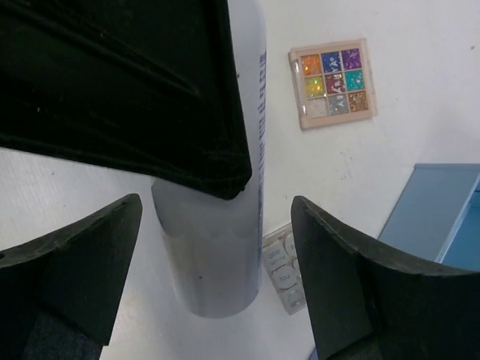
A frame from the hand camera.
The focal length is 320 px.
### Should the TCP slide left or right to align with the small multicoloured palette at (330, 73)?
right

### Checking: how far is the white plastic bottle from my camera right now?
111 mm

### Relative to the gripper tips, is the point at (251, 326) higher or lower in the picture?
lower

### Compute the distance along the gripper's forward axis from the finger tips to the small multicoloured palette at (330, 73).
164 mm

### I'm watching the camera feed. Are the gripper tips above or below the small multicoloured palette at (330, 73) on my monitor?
below

